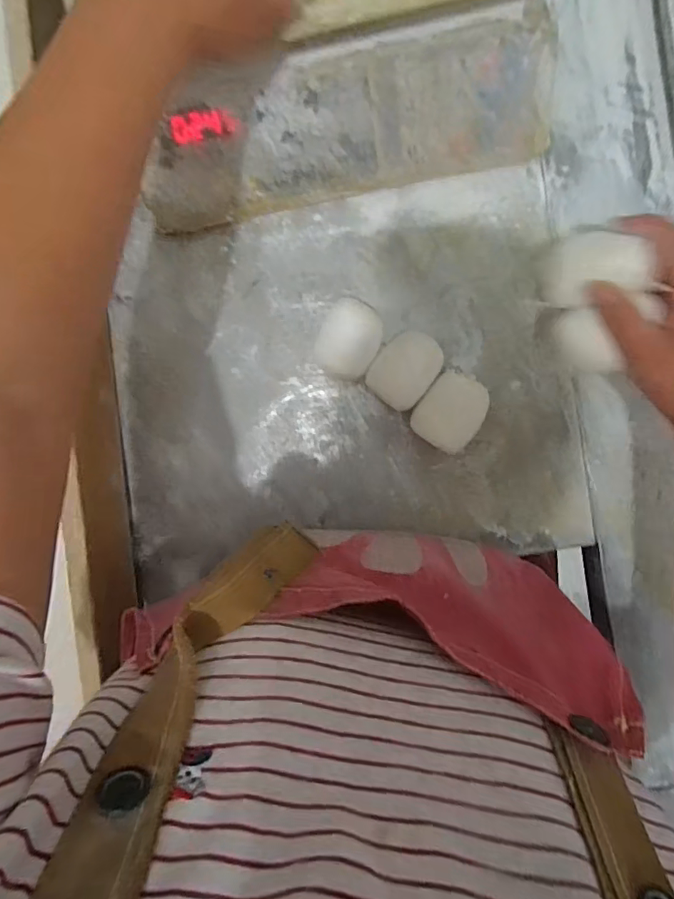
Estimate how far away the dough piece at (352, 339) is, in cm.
44.0
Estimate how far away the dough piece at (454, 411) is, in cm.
44.4
